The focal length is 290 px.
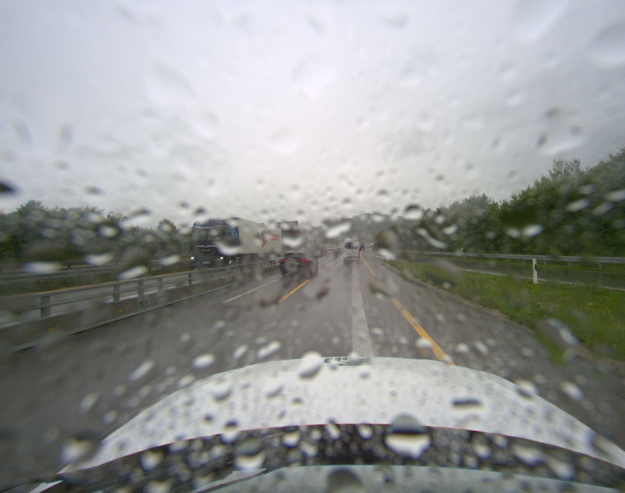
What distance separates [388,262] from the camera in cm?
2808

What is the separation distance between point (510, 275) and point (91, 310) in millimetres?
14572

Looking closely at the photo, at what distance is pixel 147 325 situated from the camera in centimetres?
827

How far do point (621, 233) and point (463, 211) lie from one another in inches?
1045

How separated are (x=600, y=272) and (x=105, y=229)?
195ft

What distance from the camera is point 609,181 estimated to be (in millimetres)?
17635

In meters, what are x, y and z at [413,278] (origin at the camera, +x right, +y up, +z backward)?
(5.12, -1.58, -14.11)

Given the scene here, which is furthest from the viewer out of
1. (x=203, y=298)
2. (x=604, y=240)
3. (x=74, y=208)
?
(x=74, y=208)

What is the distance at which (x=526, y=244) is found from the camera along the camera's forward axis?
84.1 feet

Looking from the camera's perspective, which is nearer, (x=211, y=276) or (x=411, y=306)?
(x=411, y=306)

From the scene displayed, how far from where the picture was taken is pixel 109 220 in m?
52.5

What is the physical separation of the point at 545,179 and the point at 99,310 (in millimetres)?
33542

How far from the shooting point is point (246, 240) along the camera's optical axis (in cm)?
2525

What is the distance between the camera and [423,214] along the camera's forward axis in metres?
52.9

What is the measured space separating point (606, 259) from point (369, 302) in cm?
1629

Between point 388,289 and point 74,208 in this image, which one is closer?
point 388,289

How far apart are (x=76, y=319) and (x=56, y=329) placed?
285mm

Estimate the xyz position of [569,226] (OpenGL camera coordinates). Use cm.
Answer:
(1962, 151, -2025)

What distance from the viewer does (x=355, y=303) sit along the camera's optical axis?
25.8ft

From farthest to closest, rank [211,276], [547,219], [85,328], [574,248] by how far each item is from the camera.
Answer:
[547,219] → [574,248] → [211,276] → [85,328]

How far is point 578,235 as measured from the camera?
64.3ft

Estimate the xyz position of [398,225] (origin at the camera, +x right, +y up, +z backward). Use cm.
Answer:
(2148, 515, -6984)

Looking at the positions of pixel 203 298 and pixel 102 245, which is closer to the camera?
pixel 203 298
